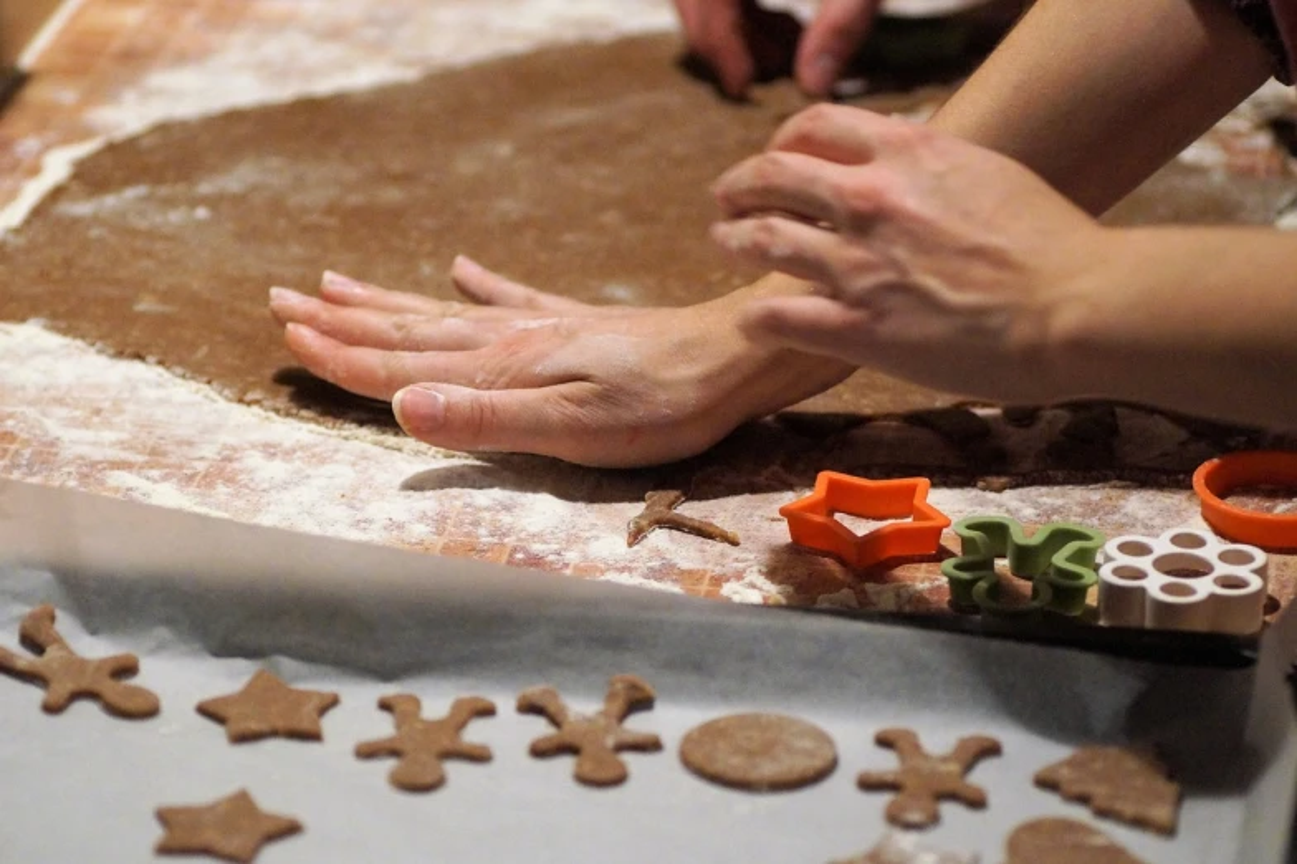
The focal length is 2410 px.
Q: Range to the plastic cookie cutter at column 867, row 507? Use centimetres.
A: Around 82.1cm.
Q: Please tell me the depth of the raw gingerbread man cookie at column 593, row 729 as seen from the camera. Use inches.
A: Around 27.5in.
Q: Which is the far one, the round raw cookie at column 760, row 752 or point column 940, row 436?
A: Point column 940, row 436.
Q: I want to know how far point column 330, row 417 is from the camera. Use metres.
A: Around 0.890m.
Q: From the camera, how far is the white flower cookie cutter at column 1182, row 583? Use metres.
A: Around 0.738m.
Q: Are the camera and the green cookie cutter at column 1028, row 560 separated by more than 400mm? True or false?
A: True.
